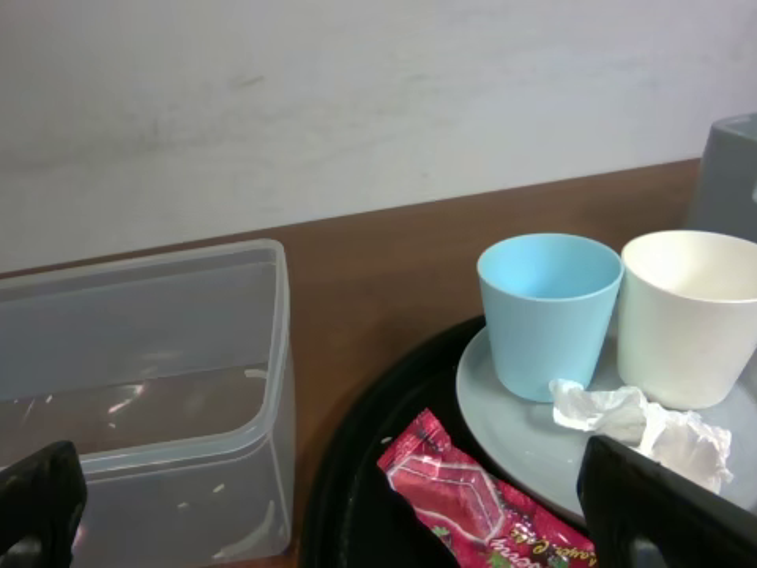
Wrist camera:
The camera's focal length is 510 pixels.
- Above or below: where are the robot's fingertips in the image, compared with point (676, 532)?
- above
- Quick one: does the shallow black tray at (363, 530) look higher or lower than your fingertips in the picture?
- lower
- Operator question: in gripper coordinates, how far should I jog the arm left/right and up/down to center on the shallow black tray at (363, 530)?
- right by 1.5 centimetres, then down by 15.6 centimetres
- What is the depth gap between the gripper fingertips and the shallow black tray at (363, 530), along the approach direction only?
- 10.9 centimetres
